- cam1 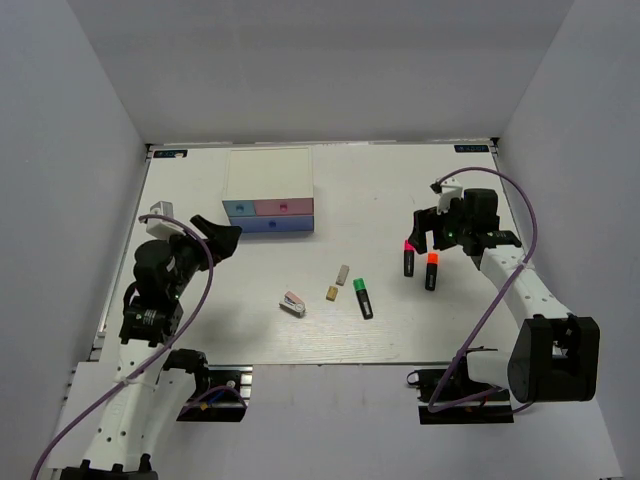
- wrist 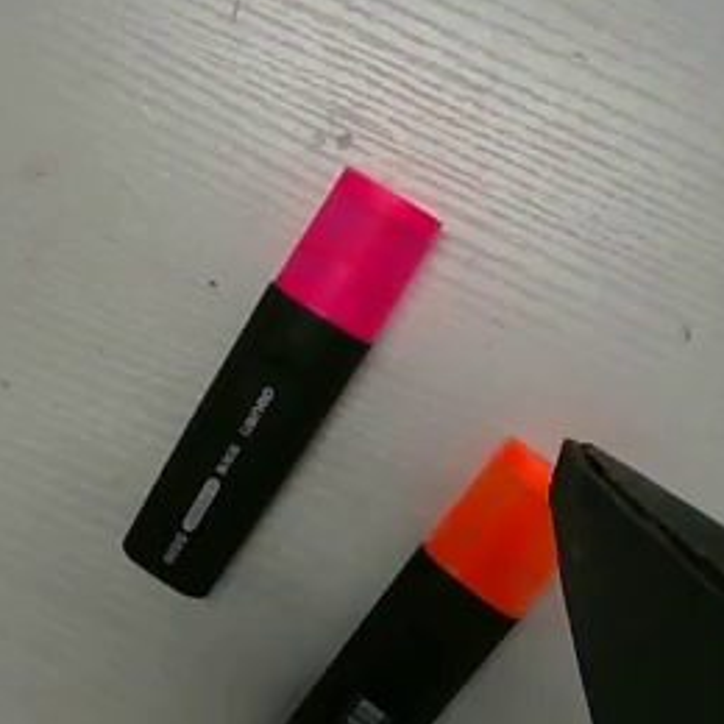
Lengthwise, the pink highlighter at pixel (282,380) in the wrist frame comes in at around 0.105 m.
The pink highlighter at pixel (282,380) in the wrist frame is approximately 0.026 m in width.
